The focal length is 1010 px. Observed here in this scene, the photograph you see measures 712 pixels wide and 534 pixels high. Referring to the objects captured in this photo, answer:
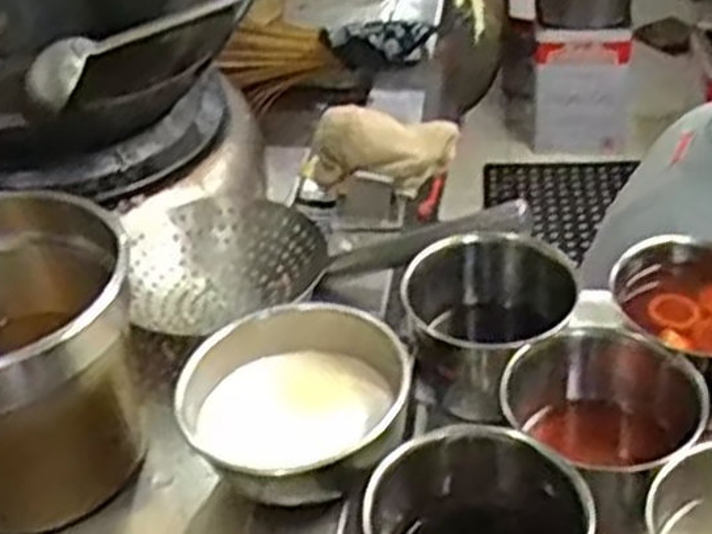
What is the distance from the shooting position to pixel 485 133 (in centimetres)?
244.0

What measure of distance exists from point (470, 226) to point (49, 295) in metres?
0.389

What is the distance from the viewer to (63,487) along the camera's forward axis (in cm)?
81.4

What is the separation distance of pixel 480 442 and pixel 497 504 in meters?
0.074

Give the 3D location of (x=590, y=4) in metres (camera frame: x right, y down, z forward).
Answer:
(0.472, -0.528, 2.026)

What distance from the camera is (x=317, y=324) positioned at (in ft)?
2.828

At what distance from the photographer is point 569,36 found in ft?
6.972

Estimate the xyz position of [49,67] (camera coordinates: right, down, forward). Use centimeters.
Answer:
(-34.3, -22.3, 114.5)

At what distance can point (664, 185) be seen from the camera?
1114 millimetres

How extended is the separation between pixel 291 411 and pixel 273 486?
0.066 metres

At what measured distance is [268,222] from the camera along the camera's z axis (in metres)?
1.089

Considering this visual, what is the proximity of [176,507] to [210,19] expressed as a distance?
0.509 m

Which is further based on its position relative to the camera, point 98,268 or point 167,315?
point 167,315

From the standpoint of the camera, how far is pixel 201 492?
91.2cm

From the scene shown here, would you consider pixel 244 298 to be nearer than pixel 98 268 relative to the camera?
No

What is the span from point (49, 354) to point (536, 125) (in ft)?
5.998

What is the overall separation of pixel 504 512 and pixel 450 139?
1.543 feet

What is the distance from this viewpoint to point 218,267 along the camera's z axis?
1.077 meters

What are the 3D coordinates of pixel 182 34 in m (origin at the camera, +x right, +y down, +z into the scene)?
(-0.187, -0.250, 1.101)

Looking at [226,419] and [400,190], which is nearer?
[226,419]

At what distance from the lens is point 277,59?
4.400ft
